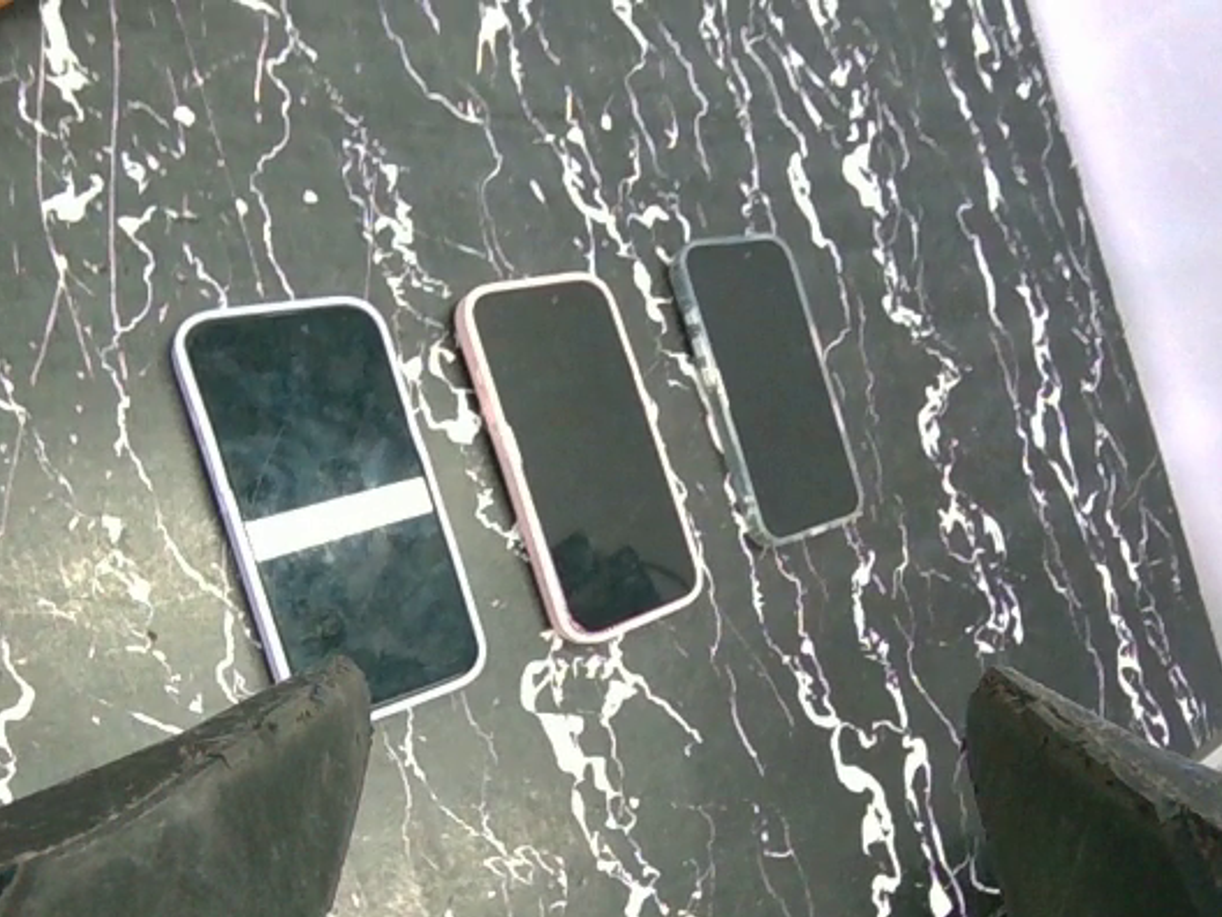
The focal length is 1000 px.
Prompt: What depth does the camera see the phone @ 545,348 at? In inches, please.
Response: The phone @ 545,348 sits about 16.4 in away.

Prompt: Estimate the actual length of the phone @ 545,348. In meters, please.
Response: About 0.151 m, I think.

